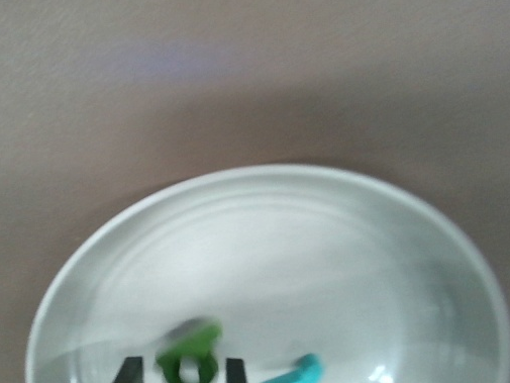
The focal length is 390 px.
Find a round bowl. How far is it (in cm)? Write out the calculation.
Location: (324, 263)
Edges: (34, 322), (508, 322)
Apparent size = 508 − 34 = 474 px
Actual size ≈ 18.0 cm
Depth = focal length × actual size ÷ apparent size = 390 × 18.0 ÷ 474 = 14.8 cm
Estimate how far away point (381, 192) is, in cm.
13.5
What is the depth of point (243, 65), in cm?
14.1
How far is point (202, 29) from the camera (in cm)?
13.7
